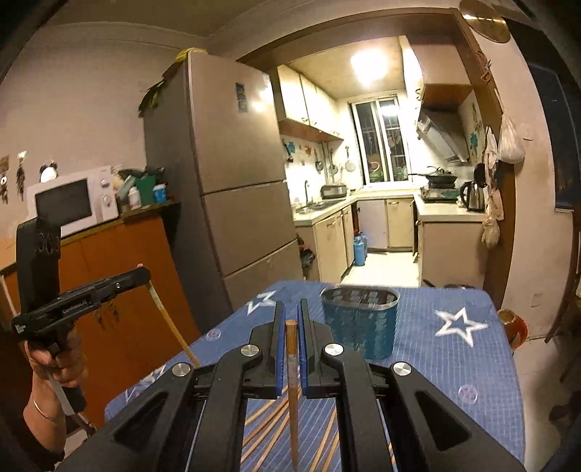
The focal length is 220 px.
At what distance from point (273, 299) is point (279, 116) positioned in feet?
5.355

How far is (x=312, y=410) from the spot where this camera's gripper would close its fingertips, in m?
0.306

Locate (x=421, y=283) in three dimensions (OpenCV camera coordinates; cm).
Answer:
(96.7, 26.7, 142.2)

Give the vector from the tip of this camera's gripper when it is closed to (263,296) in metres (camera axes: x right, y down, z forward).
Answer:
(-0.093, 0.136, 0.648)

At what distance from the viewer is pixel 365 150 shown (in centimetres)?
308.9

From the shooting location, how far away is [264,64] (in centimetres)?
131.2

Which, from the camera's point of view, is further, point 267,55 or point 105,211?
point 267,55

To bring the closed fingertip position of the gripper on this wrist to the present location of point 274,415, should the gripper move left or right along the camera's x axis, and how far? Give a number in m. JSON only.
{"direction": "left", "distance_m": 0.027}

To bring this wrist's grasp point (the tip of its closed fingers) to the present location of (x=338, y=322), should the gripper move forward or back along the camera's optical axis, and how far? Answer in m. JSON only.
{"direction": "forward", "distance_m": 0.279}

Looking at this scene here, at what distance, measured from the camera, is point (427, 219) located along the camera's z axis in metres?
1.251

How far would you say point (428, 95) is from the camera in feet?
3.753

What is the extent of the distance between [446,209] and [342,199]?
1.564 metres

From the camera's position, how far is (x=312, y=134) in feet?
8.102

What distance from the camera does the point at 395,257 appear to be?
266.4 centimetres

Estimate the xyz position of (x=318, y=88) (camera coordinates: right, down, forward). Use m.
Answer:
(0.358, -1.985, 2.275)

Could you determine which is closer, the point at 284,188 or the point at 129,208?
the point at 129,208

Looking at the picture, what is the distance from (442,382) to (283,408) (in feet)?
0.971

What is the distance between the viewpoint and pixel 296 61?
1.649m

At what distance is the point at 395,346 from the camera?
0.418 m

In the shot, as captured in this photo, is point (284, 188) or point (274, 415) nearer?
point (274, 415)

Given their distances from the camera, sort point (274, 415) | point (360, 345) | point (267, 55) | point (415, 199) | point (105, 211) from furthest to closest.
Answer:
point (415, 199)
point (267, 55)
point (105, 211)
point (360, 345)
point (274, 415)

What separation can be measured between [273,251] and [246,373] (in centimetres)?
109.2

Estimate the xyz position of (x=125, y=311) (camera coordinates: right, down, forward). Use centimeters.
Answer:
(-70.4, 27.4, 73.9)

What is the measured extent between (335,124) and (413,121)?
1186mm

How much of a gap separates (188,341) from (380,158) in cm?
333.7

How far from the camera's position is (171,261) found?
0.954 meters

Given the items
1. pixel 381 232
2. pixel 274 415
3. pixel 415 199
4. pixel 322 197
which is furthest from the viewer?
pixel 322 197
